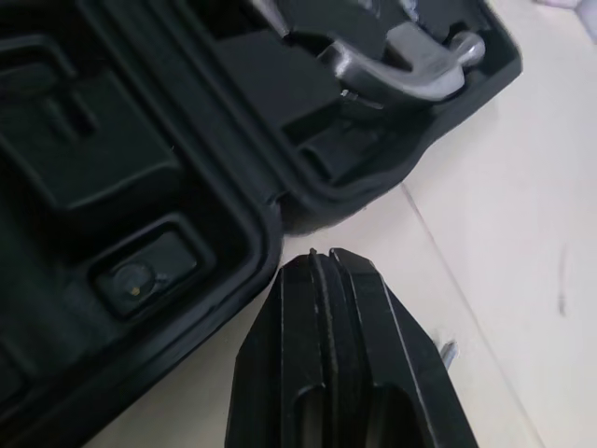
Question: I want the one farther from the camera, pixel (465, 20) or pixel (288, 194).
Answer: Probably pixel (465, 20).

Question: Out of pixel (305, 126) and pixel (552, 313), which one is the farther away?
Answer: Pixel (552, 313) sits farther back.

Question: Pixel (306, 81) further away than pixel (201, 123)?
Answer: Yes.

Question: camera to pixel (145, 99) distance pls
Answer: It's 0.090 meters away.

